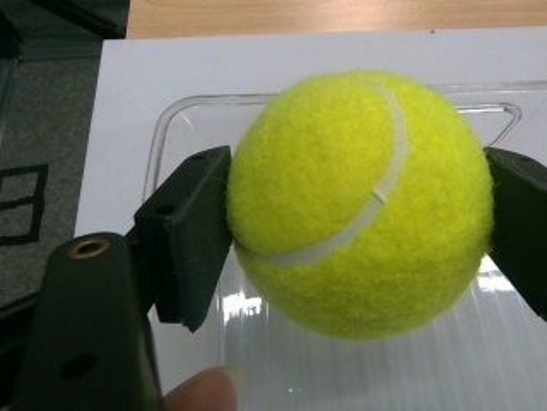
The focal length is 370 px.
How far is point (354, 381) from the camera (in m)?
0.146
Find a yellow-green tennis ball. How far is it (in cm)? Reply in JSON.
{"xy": [359, 192], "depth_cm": 7.7}
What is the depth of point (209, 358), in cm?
15.0
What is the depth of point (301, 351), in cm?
15.1
